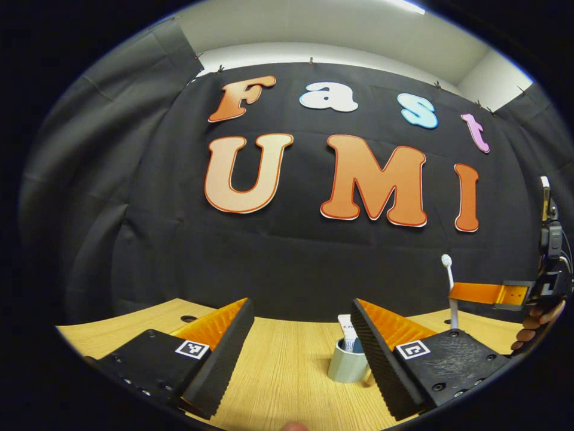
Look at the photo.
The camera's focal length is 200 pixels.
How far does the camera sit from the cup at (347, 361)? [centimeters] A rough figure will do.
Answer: It's about 24 centimeters away.
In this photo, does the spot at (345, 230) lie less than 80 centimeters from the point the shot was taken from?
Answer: yes
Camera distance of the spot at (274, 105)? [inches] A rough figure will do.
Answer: It's about 27 inches away.
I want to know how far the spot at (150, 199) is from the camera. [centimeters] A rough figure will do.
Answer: 63 centimeters from the camera.
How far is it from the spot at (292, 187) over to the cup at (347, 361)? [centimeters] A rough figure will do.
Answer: ~56 centimeters
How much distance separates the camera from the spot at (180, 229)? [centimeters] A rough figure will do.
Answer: 66 centimeters, roughly.
